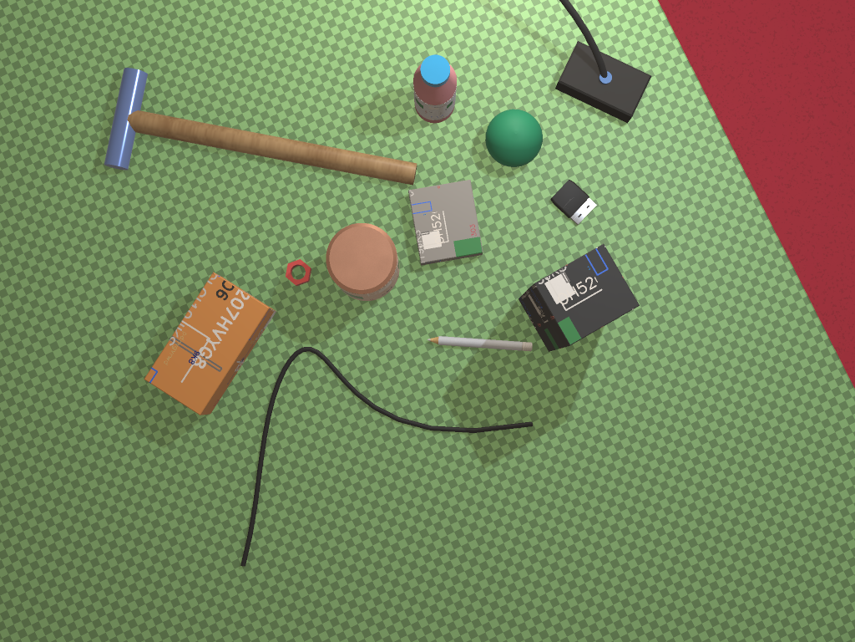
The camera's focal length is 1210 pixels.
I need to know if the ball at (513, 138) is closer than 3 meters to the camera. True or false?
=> True.
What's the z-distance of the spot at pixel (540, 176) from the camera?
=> The depth is 1.36 meters.
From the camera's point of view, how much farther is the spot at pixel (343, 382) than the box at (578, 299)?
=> That's about 0.20 meters.
